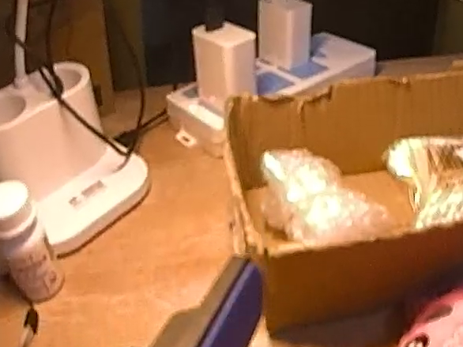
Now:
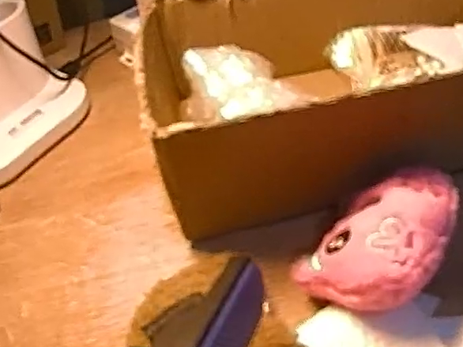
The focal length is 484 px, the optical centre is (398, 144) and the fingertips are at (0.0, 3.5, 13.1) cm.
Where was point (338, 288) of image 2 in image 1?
out of view
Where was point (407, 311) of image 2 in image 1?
out of view
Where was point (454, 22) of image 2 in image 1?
out of view
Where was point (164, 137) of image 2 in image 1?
[276, 257]
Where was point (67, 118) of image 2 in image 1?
[130, 195]
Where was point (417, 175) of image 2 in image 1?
out of view
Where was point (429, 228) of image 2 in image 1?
out of view
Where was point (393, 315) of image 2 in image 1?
out of view
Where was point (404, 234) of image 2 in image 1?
out of view
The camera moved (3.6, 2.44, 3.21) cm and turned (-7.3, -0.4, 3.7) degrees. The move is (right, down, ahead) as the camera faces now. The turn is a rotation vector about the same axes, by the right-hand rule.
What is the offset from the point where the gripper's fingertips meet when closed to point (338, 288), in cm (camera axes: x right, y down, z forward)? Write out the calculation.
Match in image 1: out of view, so can't triangulate
Depth ≈ 16.0 cm
Right of the camera ≈ -2.1 cm
Down from the camera ≈ 5.0 cm
Offset = (right, down, depth) - fingertips = (-2.1, 5.0, 16.0) - (0.0, 3.5, 13.1) = (-2.1, 1.5, 2.9) cm
Is that point where the fingertips would close? no
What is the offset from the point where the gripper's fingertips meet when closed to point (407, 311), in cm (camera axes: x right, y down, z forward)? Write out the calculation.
Match in image 1: out of view, so can't triangulate
Depth ≈ 17.2 cm
Right of the camera ≈ 0.3 cm
Down from the camera ≈ 6.2 cm
Offset = (right, down, depth) - fingertips = (0.3, 6.2, 17.2) - (0.0, 3.5, 13.1) = (0.3, 2.7, 4.1) cm
Is that point where the fingertips would close? no
